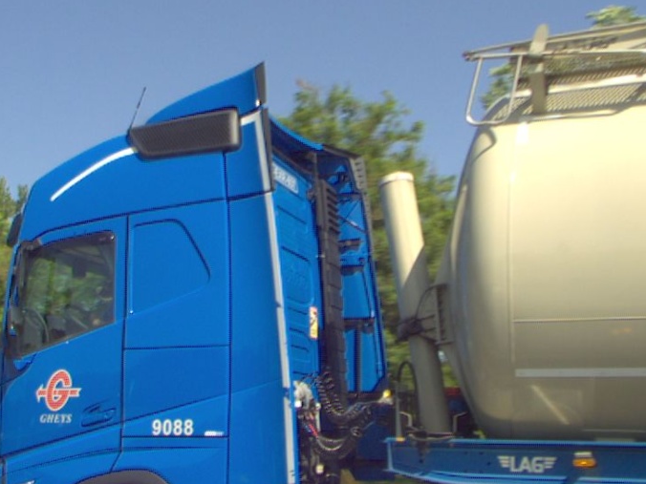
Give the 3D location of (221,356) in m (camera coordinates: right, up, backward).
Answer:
(-0.69, -0.74, -6.30)

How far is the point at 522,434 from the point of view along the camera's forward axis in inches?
236

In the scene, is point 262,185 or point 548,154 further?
point 262,185

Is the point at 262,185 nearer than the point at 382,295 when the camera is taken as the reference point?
Yes

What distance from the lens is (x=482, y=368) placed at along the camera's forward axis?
6857mm

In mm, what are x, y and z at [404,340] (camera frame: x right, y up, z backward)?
(715, -839, -8421)

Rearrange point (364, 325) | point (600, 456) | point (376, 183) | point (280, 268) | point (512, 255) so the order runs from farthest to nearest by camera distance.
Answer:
1. point (376, 183)
2. point (364, 325)
3. point (512, 255)
4. point (280, 268)
5. point (600, 456)

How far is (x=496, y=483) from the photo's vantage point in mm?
6032

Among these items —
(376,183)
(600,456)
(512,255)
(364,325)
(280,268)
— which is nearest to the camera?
(600,456)

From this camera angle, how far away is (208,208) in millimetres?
6630

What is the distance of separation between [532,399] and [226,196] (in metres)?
2.49

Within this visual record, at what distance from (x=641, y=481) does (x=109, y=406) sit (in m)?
3.53

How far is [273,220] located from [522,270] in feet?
5.37

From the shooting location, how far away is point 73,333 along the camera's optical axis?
6645 millimetres

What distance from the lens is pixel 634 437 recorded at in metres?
5.92

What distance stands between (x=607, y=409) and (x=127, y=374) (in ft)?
10.5

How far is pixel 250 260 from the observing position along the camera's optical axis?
6388 mm

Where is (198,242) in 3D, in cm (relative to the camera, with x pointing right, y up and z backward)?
(-87, 0, -656)

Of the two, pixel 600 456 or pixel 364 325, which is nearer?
pixel 600 456

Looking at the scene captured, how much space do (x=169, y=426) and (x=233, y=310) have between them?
90cm

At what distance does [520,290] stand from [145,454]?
274 centimetres

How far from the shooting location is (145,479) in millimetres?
6307

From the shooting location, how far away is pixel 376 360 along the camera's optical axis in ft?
26.1
